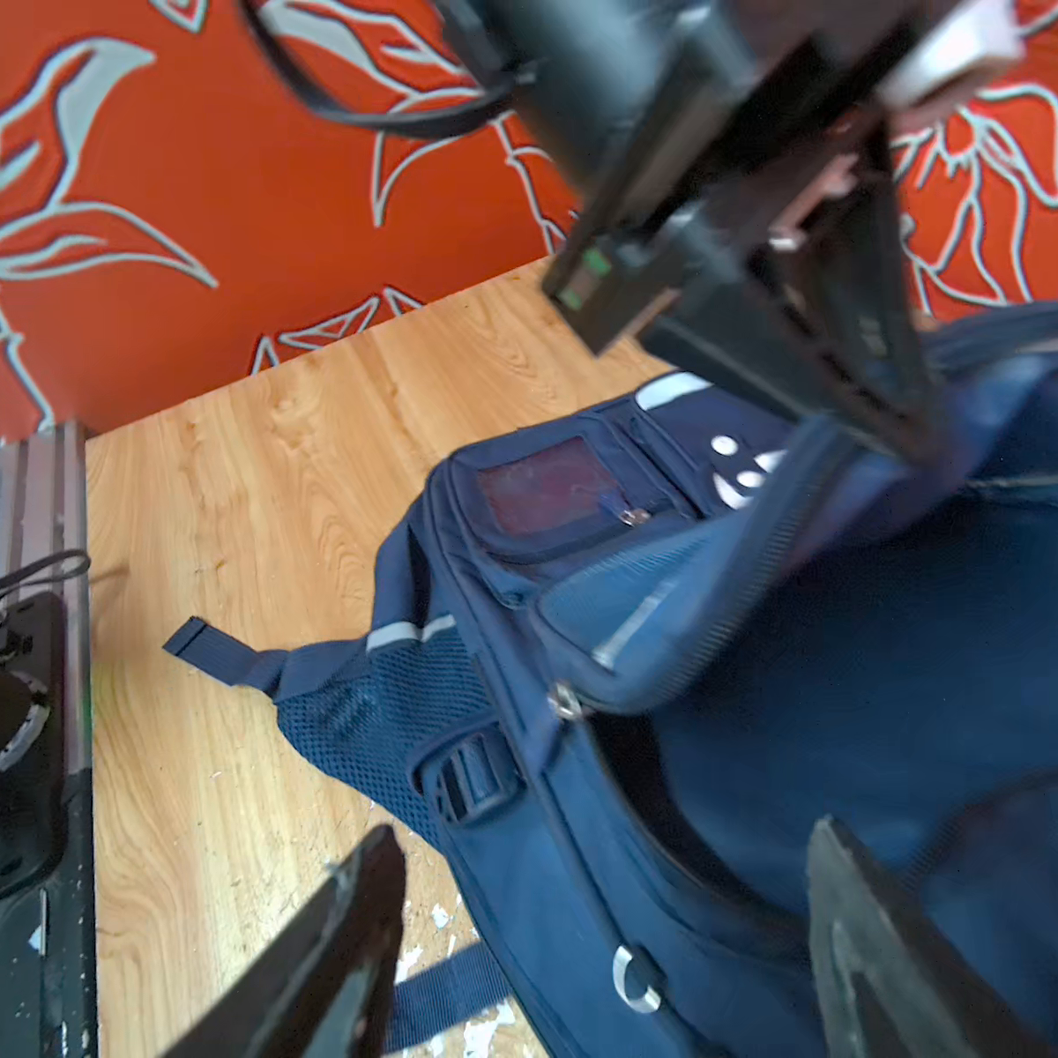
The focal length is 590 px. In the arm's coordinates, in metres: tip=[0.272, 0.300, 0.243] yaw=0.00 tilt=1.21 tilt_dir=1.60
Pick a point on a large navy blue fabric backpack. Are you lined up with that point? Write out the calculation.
Large navy blue fabric backpack: at (752, 582)
Spot straight below the gripper: (636, 962)
Error right in the picture ~ 0.035 m
Error up in the picture ~ 0.054 m
Picture right, in the arm's axes = (cos(yaw), sin(yaw)) = (cos(0.00), sin(0.00)) = (1.000, 0.000)
Picture up, in the arm's axes = (-sin(yaw), cos(yaw)) = (0.000, 1.000)
Move = error right * picture right + error up * picture up = 0.035 * (1.000, 0.000) + 0.054 * (0.000, 1.000) = (0.035, 0.054) m
Target = tip + move = (0.272, 0.300) + (0.035, 0.054) = (0.307, 0.354) m
Distance to move = sqrt(0.035**2 + 0.054**2) = 0.064 m
Lined up (within 0.02 m)? 0.064 >= 0.02, so no
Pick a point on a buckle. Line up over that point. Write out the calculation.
Buckle: at (481, 780)
Spot straight below the gripper: (636, 962)
Error right in the picture ~ -0.069 m
Error up in the picture ~ 0.070 m
Picture right, in the arm's axes = (cos(yaw), sin(yaw)) = (cos(0.00), sin(0.00)) = (1.000, 0.000)
Picture up, in the arm's axes = (-sin(yaw), cos(yaw)) = (0.000, 1.000)
Move = error right * picture right + error up * picture up = -0.069 * (1.000, 0.000) + 0.070 * (0.000, 1.000) = (-0.069, 0.070) m
Target = tip + move = (0.272, 0.300) + (-0.069, 0.070) = (0.203, 0.370) m
Distance to move = sqrt((-0.069)**2 + 0.070**2) = 0.098 m
Lined up before the move (within 0.02 m)? 0.098 >= 0.02, so no
